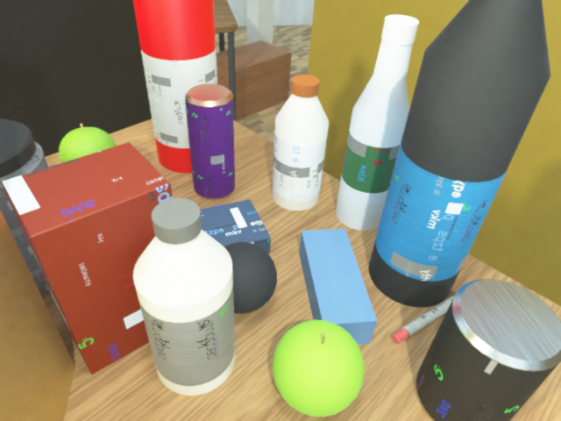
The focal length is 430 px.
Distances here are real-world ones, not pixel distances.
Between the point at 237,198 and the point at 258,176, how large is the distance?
55 mm

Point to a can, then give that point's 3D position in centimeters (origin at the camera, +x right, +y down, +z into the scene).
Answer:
(488,353), at (13.2, 9.1, 27.4)

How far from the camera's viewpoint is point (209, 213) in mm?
489

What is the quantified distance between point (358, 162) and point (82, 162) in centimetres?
27.1

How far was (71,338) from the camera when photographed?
0.388m

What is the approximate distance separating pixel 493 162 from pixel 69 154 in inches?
18.16

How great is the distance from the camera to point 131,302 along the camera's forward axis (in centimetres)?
34.6

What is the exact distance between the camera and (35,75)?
71.1cm

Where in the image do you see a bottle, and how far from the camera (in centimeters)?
(300, 146), 48.0 centimeters

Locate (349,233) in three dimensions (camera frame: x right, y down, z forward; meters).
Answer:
(0.081, 0.027, 0.512)

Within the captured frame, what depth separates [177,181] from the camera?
1.885 feet

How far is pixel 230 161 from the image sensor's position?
1.719 feet

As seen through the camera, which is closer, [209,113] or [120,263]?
[120,263]

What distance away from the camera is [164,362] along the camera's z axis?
330 mm

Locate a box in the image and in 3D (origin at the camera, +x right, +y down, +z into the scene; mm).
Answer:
[93, 243], at (-126, 22, 292)

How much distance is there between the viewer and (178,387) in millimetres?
347

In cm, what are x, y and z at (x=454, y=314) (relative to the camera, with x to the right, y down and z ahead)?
(11.9, 7.1, 29.7)

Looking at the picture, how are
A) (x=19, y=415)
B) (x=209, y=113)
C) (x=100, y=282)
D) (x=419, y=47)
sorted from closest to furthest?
(x=19, y=415), (x=100, y=282), (x=209, y=113), (x=419, y=47)

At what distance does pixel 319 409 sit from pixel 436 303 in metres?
0.185

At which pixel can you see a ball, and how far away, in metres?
(251, 276), 0.378 metres

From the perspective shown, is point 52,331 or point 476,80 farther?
point 52,331
